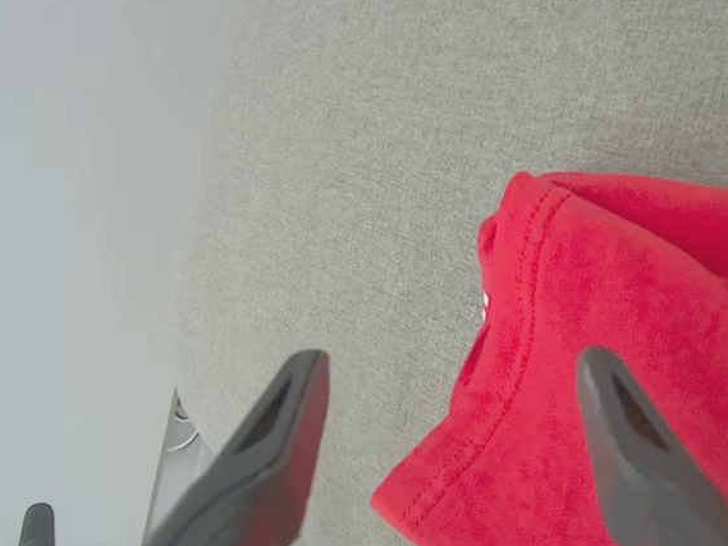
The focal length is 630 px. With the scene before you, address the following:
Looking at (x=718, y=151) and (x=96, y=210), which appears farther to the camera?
(x=96, y=210)

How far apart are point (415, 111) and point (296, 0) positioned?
168 mm

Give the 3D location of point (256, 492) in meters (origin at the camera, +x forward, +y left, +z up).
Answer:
(0.081, 0.013, -0.028)

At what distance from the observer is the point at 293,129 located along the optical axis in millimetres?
403

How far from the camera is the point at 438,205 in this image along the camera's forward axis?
0.28 meters

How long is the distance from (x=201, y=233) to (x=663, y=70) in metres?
0.39

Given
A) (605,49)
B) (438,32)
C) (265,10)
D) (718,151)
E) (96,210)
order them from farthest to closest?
1. (96,210)
2. (265,10)
3. (438,32)
4. (605,49)
5. (718,151)

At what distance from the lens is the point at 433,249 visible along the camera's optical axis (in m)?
0.28

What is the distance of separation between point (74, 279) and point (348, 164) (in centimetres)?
52.3

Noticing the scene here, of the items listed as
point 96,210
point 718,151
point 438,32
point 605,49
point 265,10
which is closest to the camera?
point 718,151

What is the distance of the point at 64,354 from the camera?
778 mm

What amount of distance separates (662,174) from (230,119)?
1.201ft

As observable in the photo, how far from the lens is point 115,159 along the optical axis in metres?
0.75

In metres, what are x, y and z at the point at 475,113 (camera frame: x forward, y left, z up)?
(0.267, -0.047, 0.068)

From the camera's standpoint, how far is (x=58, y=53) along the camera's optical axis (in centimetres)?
69.9

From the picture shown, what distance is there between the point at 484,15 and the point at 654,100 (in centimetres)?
9.9

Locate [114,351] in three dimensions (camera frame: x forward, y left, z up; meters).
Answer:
(0.804, 0.292, -0.094)

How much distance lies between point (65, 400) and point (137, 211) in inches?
9.41

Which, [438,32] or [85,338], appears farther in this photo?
[85,338]

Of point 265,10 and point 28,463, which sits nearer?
point 265,10

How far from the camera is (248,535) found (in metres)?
0.08

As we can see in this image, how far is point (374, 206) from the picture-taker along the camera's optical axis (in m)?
0.32

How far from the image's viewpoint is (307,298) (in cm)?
37.3
